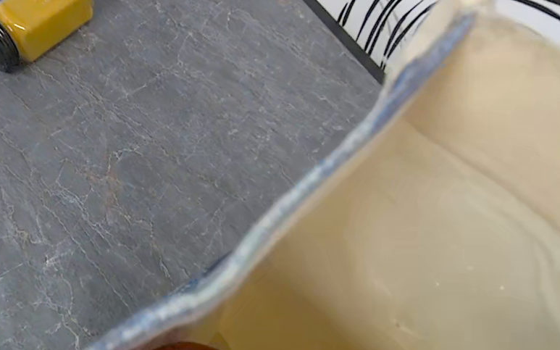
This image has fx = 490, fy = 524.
Q: Looking at this photo, what's the depth of the point at (261, 113) in millimeters? Roughly is fine. Leave out the unit.
A: 462
Q: The point at (143, 162) is how far from the camera in millimeters? Roughly is fine. Leave out the unit.
A: 397
Q: Camera distance of the point at (343, 150) in millimeters? Roughly is fine. Leave out the unit.
A: 93
Q: Okay, how far behind the point at (456, 16) does the point at (307, 81) sit in millimeters? Roughly is fine. Leave out the unit.
A: 393
Q: Distance, the point at (343, 150) to the point at (143, 162) in millimeters? Roughly is fine. Leave out the unit.
A: 329
